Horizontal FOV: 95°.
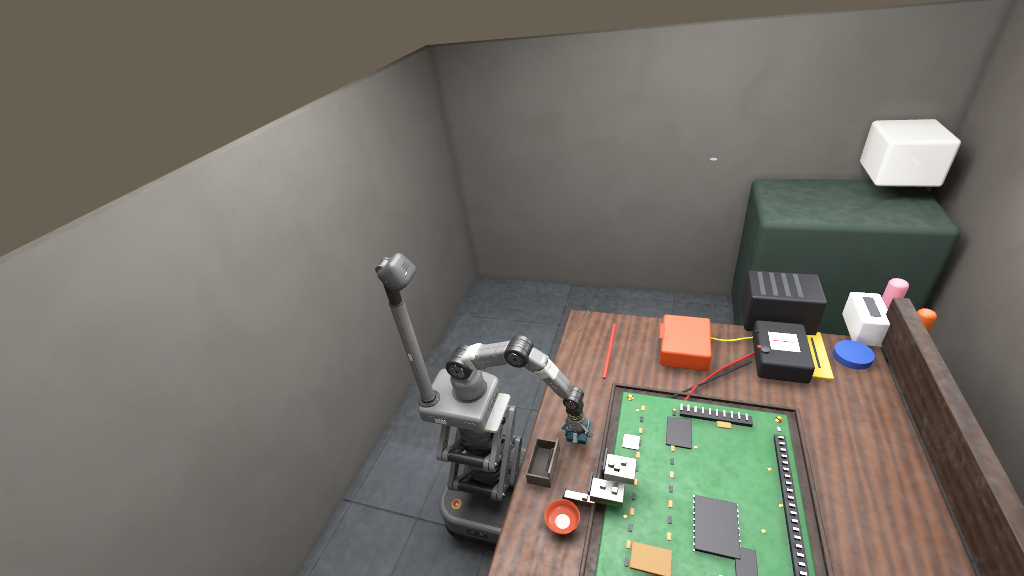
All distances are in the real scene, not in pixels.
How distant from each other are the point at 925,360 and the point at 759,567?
3.275 ft

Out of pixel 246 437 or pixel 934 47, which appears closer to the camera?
pixel 246 437

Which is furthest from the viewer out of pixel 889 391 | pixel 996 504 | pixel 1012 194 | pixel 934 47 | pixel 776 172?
pixel 776 172

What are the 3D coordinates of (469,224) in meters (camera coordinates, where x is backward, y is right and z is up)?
(-3.871, -0.347, 0.519)

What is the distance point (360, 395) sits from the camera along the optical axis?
268.3cm

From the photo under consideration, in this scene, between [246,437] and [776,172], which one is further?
[776,172]

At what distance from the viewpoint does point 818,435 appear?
1.78 metres

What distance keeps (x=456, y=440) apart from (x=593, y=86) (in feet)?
7.35

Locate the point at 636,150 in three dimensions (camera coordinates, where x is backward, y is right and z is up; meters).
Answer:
(-3.114, 0.818, 0.904)

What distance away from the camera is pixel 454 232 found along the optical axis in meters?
3.69

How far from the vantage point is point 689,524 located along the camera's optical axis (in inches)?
60.34

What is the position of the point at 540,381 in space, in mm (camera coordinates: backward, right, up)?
(-3118, 187, -615)

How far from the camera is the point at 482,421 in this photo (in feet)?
6.00

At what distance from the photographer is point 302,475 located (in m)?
2.28

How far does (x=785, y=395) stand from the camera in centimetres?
194.0

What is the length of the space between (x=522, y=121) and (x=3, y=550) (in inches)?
119.39

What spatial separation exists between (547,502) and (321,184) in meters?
1.72

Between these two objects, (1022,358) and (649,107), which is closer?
(1022,358)

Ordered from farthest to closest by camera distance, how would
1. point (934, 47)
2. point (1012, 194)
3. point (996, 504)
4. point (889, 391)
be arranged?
point (934, 47) → point (1012, 194) → point (889, 391) → point (996, 504)

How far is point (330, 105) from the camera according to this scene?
226.4cm

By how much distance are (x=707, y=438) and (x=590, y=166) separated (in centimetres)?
206.1

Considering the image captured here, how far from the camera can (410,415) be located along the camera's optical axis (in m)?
3.02

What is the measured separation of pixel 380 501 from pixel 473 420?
1.14 m
